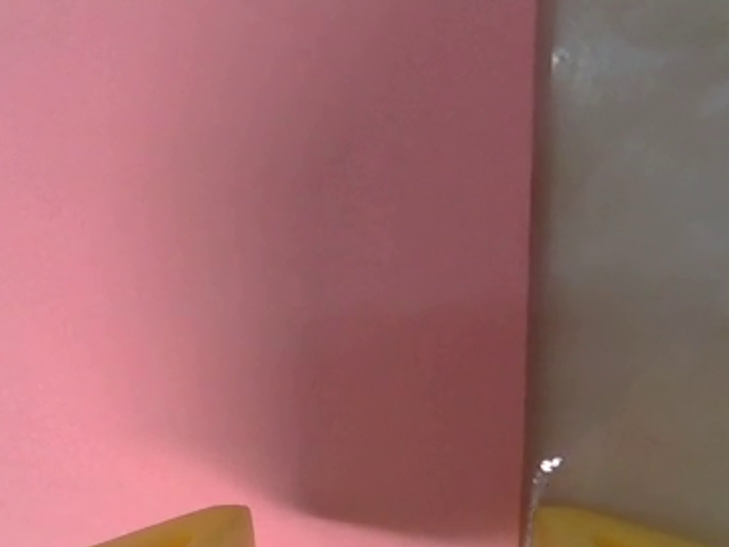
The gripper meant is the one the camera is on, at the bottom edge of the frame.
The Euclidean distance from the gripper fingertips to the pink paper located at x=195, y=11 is 6.5 centimetres.
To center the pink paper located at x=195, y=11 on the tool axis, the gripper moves 2.2 centimetres to the left and 5.8 centimetres up.
